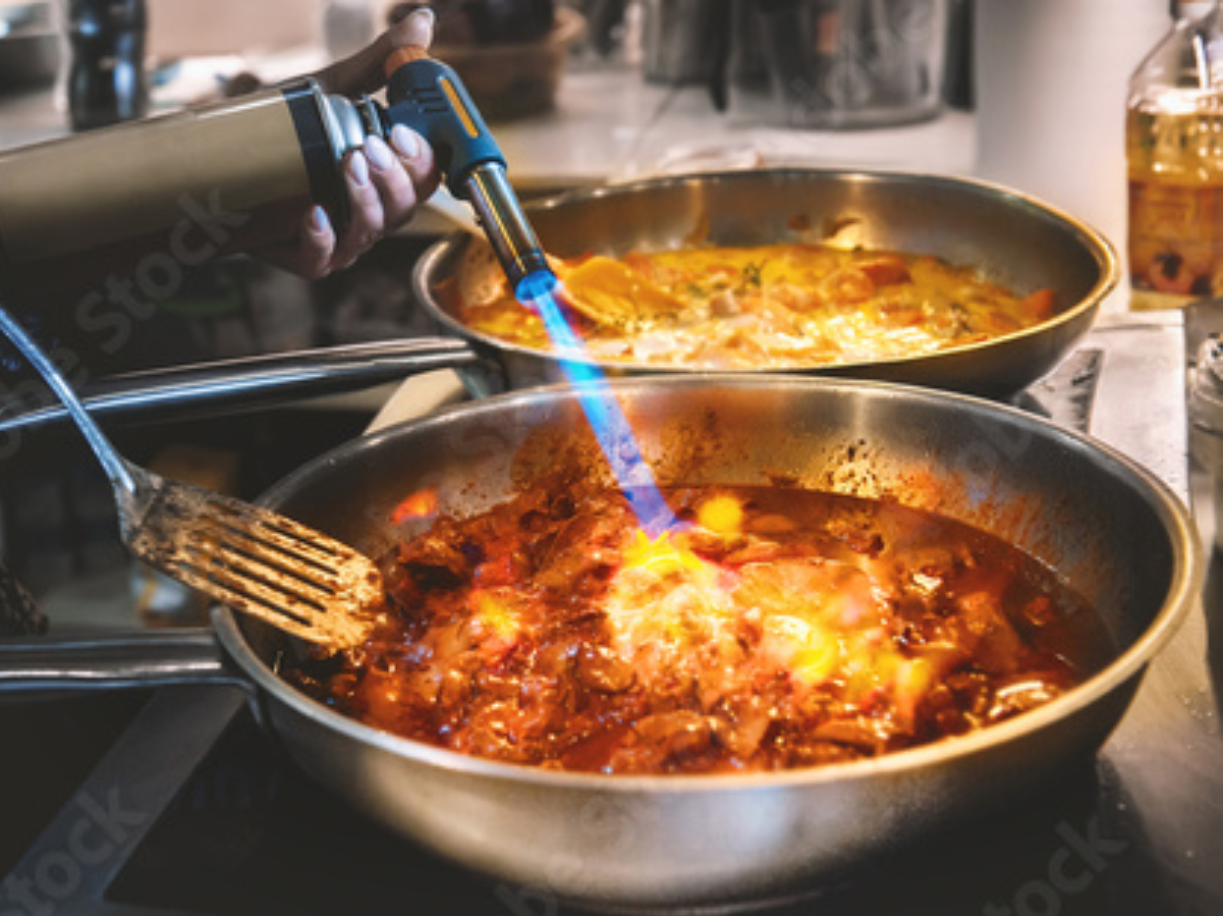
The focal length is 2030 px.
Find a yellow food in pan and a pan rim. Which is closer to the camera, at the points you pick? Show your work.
Yellow food in pan: at (764, 304), depth ≈ 100.0 cm
Pan rim: at (823, 773), depth ≈ 55.2 cm
Depths: 55.2 < 100.0
Closer to the camera: pan rim
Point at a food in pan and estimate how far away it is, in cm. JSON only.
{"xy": [708, 634], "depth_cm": 66.1}
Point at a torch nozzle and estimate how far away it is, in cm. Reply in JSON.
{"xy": [505, 225], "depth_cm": 78.3}
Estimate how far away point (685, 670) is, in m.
0.650
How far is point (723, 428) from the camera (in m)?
0.789
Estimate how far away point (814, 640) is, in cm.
66.2
